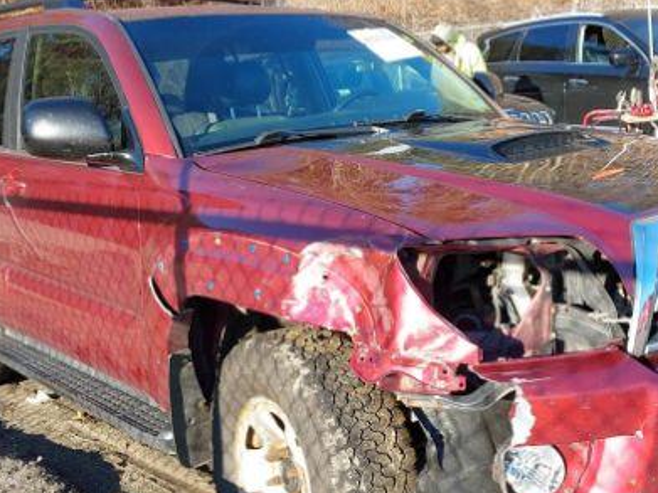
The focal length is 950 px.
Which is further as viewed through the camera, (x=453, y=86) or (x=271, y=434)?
(x=453, y=86)

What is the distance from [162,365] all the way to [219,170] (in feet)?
2.48

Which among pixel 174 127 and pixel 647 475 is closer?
pixel 647 475

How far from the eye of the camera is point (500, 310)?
108 inches

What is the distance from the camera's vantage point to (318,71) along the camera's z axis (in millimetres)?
4046

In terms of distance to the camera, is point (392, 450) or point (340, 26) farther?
point (340, 26)

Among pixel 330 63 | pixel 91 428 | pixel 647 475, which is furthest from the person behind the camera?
pixel 91 428

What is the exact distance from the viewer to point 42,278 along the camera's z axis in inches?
168

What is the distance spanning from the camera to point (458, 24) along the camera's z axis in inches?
925

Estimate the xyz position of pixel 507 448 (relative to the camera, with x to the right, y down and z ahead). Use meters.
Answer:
(0.47, 0.53, 2.45)

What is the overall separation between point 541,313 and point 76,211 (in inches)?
80.5

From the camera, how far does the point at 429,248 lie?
98.3 inches

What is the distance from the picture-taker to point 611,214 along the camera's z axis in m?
2.60

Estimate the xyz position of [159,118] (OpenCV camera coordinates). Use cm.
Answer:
(-62, -46, 351)

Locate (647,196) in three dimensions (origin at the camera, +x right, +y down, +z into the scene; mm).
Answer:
(931, -148, 2758)

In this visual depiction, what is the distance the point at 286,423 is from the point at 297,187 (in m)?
0.73

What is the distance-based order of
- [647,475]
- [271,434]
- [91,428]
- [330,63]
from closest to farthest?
[647,475], [271,434], [330,63], [91,428]

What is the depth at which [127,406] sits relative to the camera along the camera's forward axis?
12.5ft

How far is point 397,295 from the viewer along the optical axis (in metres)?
2.48

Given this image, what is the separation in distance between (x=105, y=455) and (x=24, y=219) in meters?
1.21

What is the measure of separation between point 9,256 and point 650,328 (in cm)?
310

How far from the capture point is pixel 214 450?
330 centimetres

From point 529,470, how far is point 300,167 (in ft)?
4.18
